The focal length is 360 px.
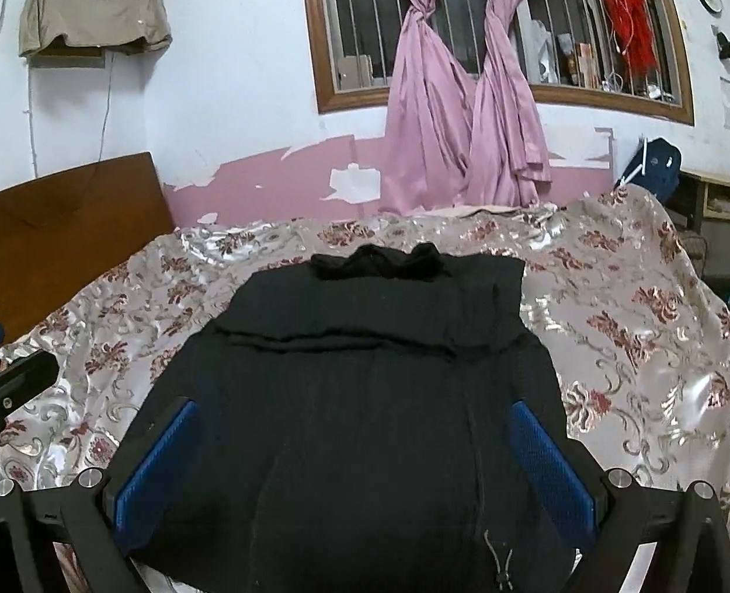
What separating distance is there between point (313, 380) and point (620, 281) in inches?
31.45

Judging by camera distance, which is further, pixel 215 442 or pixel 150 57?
pixel 150 57

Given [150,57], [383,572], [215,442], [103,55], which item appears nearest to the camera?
[383,572]

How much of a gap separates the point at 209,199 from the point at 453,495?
1660mm

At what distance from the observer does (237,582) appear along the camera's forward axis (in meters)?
0.219

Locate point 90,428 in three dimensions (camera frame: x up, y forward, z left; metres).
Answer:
(-0.186, 0.369, 0.386)

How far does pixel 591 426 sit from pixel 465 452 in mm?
147

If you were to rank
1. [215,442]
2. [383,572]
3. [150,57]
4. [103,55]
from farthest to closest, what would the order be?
1. [150,57]
2. [103,55]
3. [215,442]
4. [383,572]

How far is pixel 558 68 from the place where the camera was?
3.634 ft

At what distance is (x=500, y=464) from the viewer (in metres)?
0.282

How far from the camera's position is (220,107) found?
4.430ft

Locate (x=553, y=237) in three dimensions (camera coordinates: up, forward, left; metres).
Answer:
(0.180, 0.984, -0.580)

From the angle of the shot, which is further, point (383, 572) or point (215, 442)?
point (215, 442)

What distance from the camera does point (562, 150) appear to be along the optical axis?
3.938 ft

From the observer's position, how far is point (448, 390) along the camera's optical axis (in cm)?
37.6

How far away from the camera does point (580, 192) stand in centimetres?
125.2

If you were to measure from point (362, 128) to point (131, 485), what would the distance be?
4.769ft

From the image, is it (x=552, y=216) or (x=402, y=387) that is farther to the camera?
(x=552, y=216)

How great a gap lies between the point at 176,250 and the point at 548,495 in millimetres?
1525

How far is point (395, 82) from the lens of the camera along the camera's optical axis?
1.206 m

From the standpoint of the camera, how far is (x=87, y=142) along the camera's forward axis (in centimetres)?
105.7

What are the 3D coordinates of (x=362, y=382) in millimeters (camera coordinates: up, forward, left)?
(-99, 405, 2)

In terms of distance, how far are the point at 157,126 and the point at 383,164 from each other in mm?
1137
